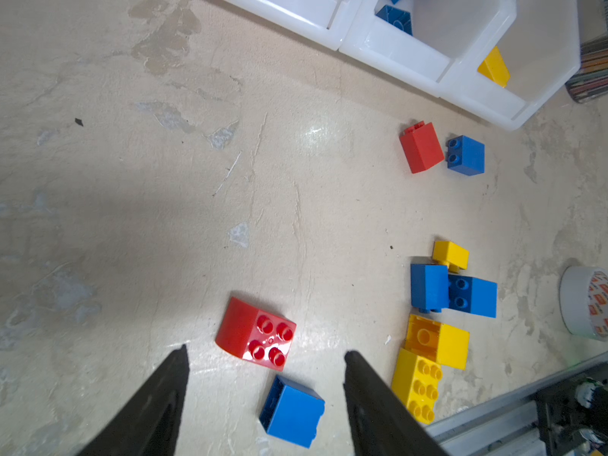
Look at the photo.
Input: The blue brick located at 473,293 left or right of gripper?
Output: right
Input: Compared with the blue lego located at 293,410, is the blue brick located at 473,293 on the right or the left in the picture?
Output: right
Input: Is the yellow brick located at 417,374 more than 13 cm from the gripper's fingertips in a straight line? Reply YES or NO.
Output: YES
